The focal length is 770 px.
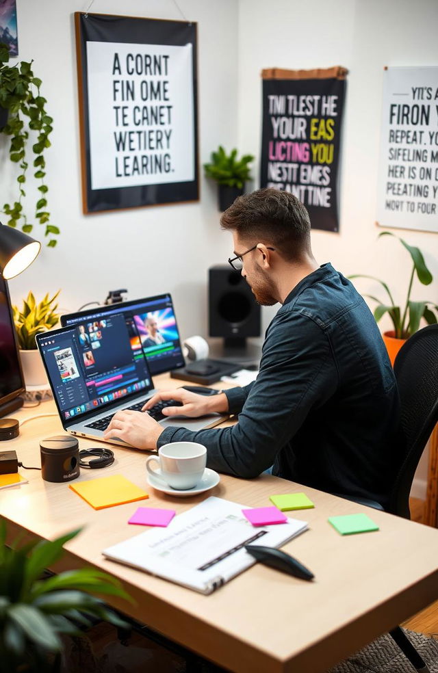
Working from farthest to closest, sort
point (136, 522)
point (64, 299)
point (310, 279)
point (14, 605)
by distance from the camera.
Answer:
point (64, 299), point (310, 279), point (136, 522), point (14, 605)

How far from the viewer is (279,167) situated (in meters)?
3.51

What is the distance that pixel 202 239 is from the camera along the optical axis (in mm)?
3580

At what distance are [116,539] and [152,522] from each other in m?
0.09

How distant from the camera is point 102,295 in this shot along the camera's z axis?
3166 millimetres

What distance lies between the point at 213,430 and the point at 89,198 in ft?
4.60

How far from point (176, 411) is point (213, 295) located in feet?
4.26

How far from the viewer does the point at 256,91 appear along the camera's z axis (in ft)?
11.6

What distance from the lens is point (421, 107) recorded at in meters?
2.99

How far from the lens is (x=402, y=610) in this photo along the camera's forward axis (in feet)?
4.80

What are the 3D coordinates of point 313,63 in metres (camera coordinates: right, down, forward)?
(0.40, -1.17, 3.31)

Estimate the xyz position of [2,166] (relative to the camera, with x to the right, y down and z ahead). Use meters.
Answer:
(-0.75, -0.59, 2.67)

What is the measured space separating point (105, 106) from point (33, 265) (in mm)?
689

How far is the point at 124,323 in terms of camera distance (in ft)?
8.48

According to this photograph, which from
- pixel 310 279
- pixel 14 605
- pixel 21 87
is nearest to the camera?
pixel 14 605

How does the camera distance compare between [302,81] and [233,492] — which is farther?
[302,81]

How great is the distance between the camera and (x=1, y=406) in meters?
2.37

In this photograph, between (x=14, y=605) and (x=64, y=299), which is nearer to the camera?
(x=14, y=605)

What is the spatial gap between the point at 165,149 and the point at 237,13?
768 mm

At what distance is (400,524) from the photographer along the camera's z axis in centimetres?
170

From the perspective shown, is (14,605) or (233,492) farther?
(233,492)

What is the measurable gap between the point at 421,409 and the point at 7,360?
4.14ft

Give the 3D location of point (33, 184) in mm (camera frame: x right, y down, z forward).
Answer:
(-673, -551, 2803)
